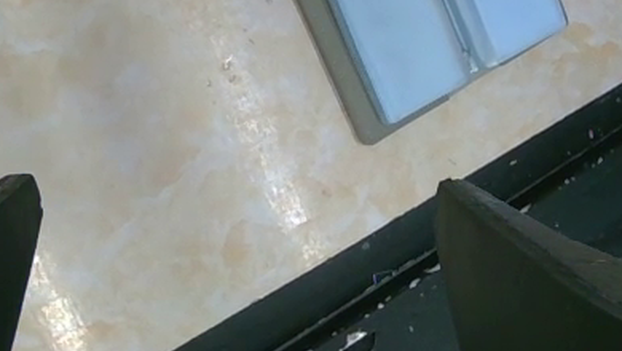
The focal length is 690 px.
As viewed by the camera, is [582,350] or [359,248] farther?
[359,248]

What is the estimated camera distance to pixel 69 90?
298 mm

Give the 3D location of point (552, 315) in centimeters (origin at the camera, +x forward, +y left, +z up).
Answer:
(10.0, -3.2, -1.9)

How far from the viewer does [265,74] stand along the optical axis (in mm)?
342

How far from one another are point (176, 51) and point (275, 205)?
3.59 inches

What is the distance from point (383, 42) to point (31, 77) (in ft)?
0.580

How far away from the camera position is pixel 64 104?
29.8 centimetres

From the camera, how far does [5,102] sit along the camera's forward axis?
0.286m

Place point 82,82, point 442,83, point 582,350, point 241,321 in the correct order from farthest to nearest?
point 442,83
point 241,321
point 82,82
point 582,350

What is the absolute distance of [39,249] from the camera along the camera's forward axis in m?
0.298

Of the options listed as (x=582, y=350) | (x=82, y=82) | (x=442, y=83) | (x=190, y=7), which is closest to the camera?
(x=582, y=350)

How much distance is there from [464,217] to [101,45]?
220mm

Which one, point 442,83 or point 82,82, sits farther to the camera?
point 442,83

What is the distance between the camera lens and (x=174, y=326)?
331 millimetres

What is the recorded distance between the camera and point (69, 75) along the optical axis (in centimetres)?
29.8

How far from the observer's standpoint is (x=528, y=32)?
0.397 m

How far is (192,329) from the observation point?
33.5 cm

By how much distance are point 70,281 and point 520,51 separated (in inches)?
10.63

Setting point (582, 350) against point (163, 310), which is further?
point (163, 310)

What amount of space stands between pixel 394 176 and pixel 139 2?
6.48 inches

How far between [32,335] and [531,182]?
29.8 centimetres

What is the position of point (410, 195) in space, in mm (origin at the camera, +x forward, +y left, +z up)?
(388, -53, -10)

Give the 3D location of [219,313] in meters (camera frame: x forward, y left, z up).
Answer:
(0.341, 0.046, -0.067)
